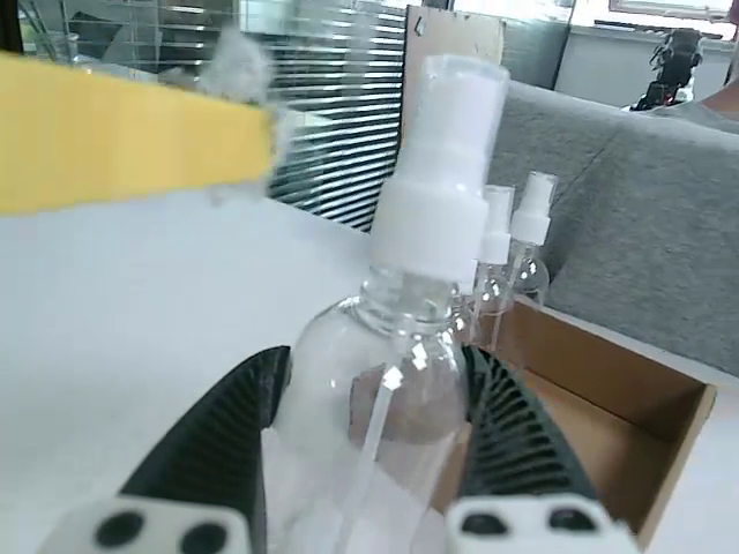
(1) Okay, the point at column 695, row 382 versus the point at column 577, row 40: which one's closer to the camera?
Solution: the point at column 695, row 382
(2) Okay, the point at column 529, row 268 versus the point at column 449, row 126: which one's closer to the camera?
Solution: the point at column 449, row 126
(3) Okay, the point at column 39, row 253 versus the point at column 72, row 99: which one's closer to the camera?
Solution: the point at column 72, row 99
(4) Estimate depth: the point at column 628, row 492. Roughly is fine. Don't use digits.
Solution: thirty-two centimetres
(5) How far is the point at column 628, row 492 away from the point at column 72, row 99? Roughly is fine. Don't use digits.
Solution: thirty-five centimetres
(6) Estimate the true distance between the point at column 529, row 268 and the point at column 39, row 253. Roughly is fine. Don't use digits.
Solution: forty-two centimetres
